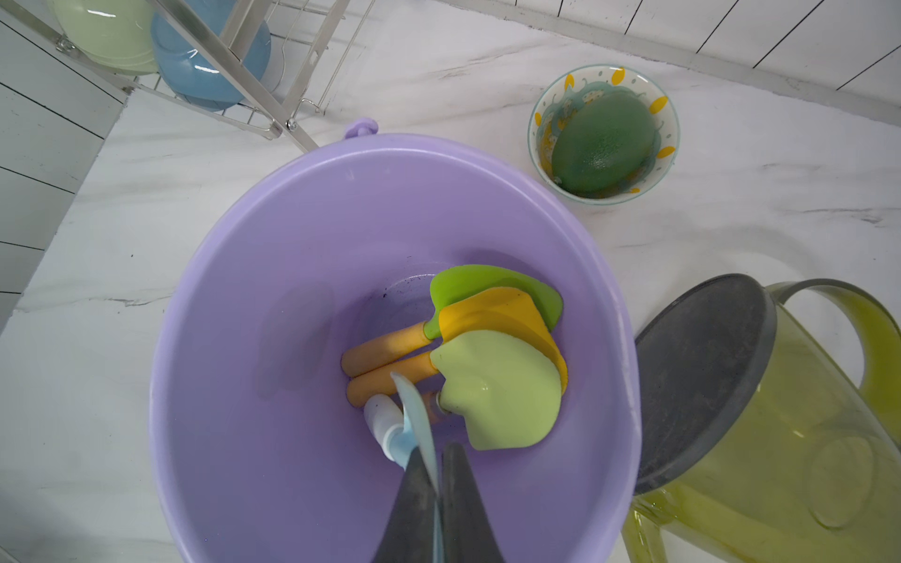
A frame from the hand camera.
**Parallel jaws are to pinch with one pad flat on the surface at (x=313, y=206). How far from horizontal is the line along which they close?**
13 deg.

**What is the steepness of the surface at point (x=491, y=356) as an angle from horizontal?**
20 deg.

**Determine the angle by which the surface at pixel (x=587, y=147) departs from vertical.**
70 deg.

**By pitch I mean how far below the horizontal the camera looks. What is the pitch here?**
80 deg.

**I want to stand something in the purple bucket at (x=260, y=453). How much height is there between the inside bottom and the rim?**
17.0cm.

